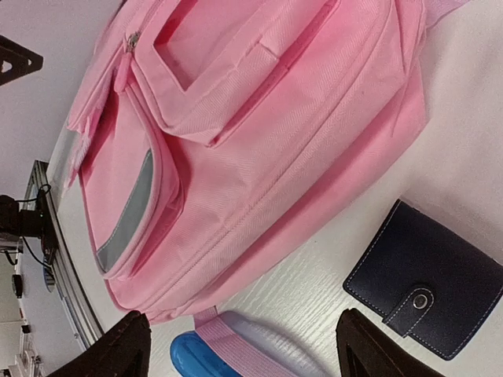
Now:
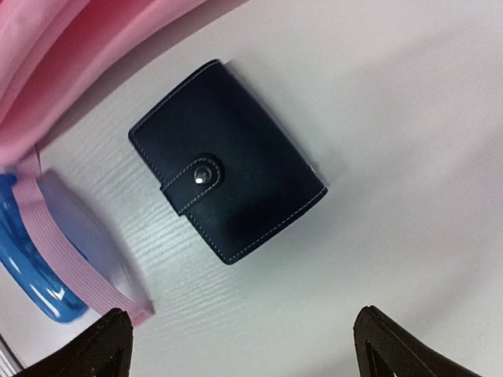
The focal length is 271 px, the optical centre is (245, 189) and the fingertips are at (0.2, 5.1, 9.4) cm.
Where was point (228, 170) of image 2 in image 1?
[439, 290]
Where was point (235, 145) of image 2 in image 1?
[440, 269]
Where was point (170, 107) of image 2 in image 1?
[377, 253]
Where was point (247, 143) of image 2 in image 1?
[449, 264]
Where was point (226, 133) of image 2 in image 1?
[431, 261]
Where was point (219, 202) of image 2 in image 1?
[437, 317]
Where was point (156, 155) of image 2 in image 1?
[374, 296]
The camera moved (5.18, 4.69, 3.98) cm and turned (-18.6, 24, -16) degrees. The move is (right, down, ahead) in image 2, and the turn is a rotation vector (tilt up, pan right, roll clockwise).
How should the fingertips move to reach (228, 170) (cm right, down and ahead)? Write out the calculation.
Match in image 1: (439, 290)
Lens distortion: too large to triangulate
Depth ≈ 15.4 cm
Right of the camera = (x - centre x) · depth / focal length = (228 - 245) · 15.4 / 271 = -1.0 cm
Down from the camera = (y - centre y) · depth / focal length = (170 - 189) · 15.4 / 271 = -1.1 cm
From the fingertips = (right, down, depth) - fingertips = (-1.0, -1.1, 15.4) - (0.2, 5.1, 9.4) = (-1.2, -6.2, 6.0) cm
Would closing now pinch that exact spot? no
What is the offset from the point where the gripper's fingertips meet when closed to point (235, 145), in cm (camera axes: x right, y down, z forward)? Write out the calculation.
Match in image 1: (440, 269)
Lens distortion: too large to triangulate
Depth ≈ 15.3 cm
Right of the camera = (x - centre x) · depth / focal length = (235 - 245) · 15.3 / 271 = -0.6 cm
Down from the camera = (y - centre y) · depth / focal length = (145 - 189) · 15.3 / 271 = -2.5 cm
From the fingertips = (right, down, depth) - fingertips = (-0.6, -2.5, 15.3) - (0.2, 5.1, 9.4) = (-0.8, -7.6, 5.9) cm
Would closing now pinch that exact spot? no
